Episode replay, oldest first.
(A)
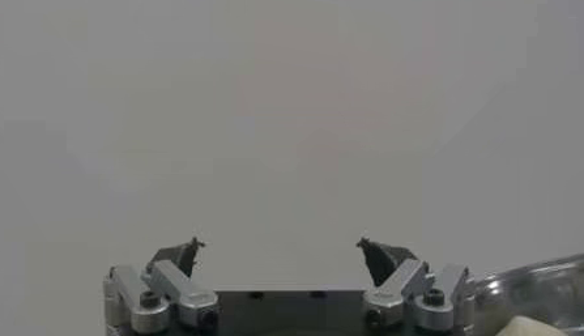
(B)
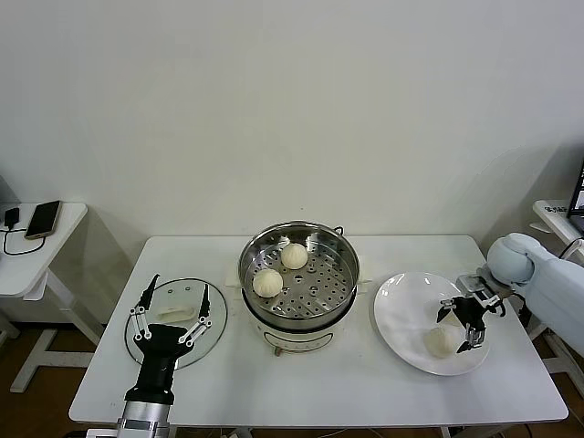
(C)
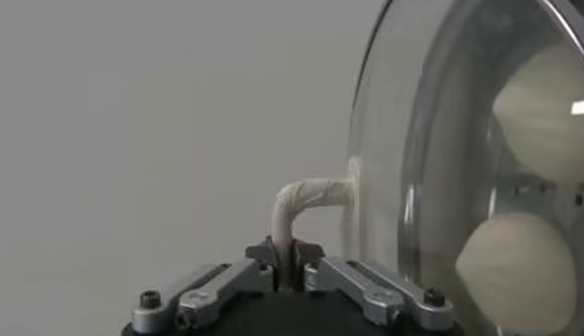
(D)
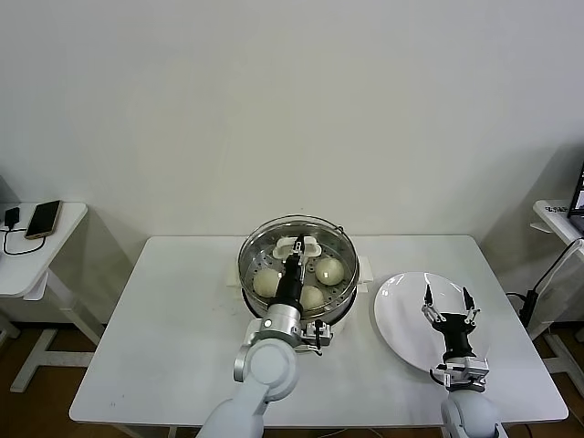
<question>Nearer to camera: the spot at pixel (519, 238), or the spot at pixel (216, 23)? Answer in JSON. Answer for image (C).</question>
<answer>{"value": "spot at pixel (519, 238)"}</answer>
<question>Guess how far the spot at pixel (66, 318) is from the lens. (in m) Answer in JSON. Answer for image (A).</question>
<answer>{"value_m": 0.510}</answer>
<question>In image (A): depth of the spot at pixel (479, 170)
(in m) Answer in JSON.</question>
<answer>{"value_m": 0.560}</answer>
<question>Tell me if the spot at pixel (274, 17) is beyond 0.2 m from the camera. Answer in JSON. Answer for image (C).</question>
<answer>{"value": true}</answer>
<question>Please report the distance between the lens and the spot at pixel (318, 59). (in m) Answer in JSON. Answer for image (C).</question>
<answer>{"value_m": 0.500}</answer>
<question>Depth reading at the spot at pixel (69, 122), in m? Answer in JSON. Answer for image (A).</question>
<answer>{"value_m": 0.487}</answer>
